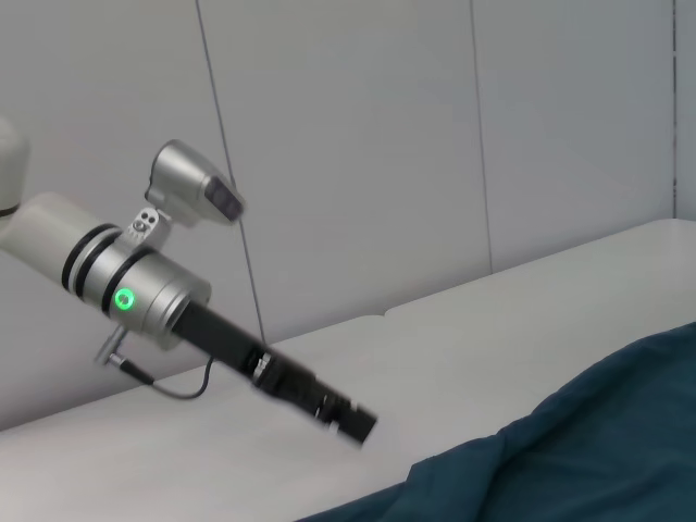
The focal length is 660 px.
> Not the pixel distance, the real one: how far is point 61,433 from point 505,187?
~70.7 centimetres
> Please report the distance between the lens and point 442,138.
~96.9 centimetres
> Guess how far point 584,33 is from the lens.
~103.5 centimetres
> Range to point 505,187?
~103.8 centimetres
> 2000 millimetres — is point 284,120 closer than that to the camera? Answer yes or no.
Yes
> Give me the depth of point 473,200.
~101.9 centimetres
